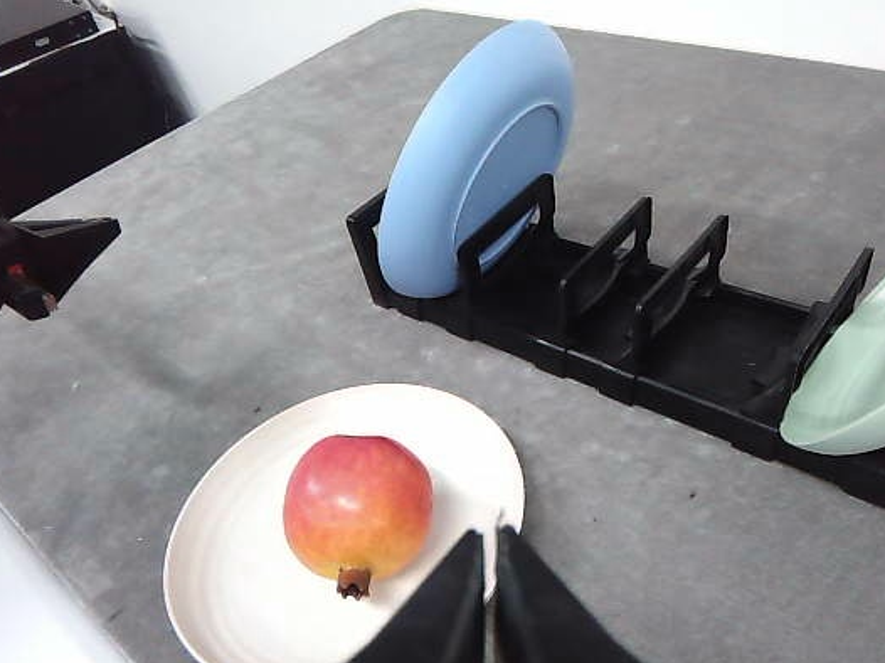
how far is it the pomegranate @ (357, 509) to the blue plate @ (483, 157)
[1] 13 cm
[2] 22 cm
2

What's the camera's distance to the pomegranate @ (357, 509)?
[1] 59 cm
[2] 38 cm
2

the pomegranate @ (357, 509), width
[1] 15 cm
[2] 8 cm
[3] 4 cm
2

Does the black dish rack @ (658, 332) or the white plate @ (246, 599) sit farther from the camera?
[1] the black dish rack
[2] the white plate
1

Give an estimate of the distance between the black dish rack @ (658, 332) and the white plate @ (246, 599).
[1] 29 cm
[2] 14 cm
1

